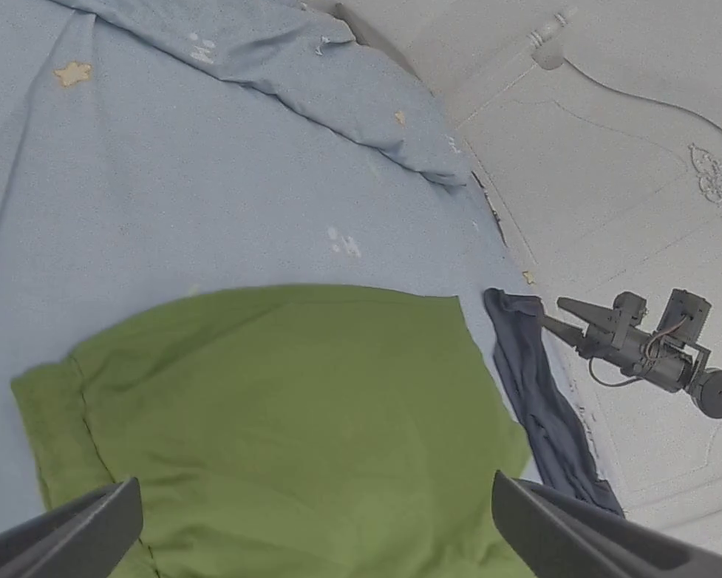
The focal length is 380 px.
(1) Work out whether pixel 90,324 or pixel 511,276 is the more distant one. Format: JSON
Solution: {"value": "pixel 511,276"}
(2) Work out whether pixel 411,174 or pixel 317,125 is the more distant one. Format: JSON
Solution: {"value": "pixel 411,174"}
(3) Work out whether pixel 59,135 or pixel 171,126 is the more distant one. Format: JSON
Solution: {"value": "pixel 171,126"}
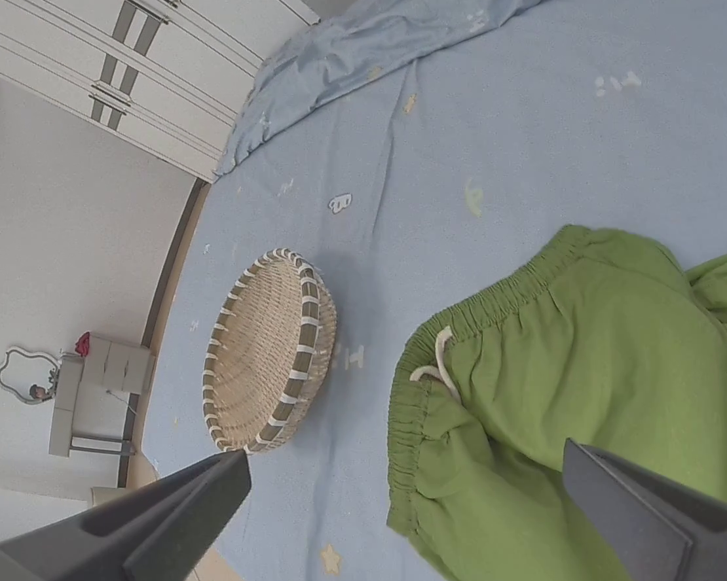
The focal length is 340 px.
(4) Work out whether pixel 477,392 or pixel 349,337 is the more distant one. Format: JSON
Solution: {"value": "pixel 349,337"}
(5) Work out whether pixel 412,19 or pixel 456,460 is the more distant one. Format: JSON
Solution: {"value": "pixel 412,19"}
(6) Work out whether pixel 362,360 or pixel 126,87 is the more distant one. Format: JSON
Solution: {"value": "pixel 126,87"}
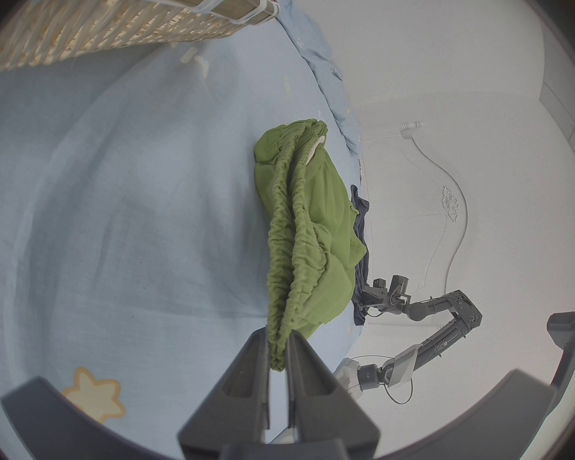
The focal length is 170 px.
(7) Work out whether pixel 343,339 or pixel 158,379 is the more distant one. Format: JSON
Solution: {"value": "pixel 343,339"}
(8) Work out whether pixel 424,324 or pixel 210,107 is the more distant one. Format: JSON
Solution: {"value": "pixel 424,324"}
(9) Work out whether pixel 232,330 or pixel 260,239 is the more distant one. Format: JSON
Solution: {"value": "pixel 260,239"}
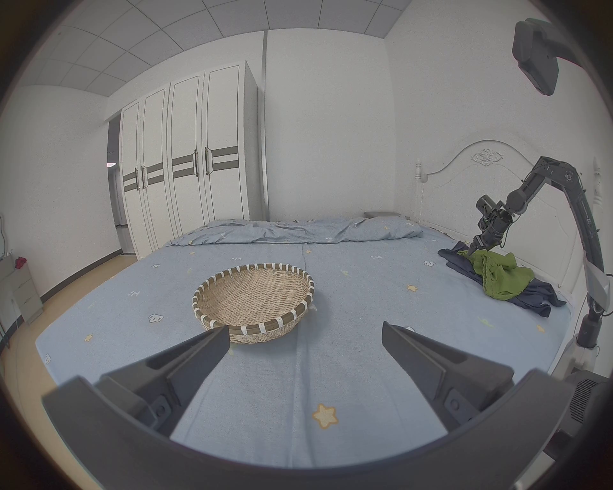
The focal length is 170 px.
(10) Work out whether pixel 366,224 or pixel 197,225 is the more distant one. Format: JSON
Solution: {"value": "pixel 197,225"}
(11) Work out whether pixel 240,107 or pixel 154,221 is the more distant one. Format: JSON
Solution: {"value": "pixel 154,221"}
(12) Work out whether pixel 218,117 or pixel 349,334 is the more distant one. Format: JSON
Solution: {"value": "pixel 218,117"}
